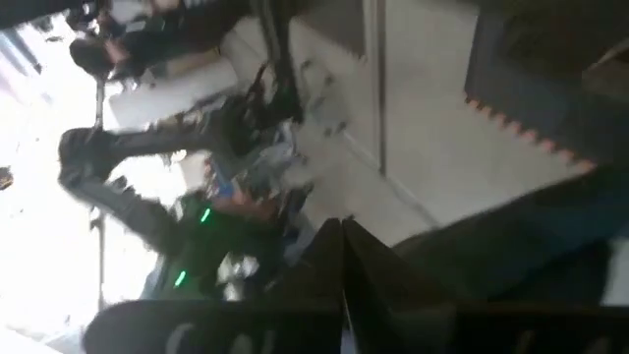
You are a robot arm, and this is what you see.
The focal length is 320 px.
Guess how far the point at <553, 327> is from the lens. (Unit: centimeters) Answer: 3.6
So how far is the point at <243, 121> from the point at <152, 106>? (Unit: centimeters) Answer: 505.3
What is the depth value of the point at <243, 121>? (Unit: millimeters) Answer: 533
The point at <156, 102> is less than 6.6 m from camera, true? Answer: Yes
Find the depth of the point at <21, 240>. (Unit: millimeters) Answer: 2568
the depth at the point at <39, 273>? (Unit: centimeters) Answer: 247.7
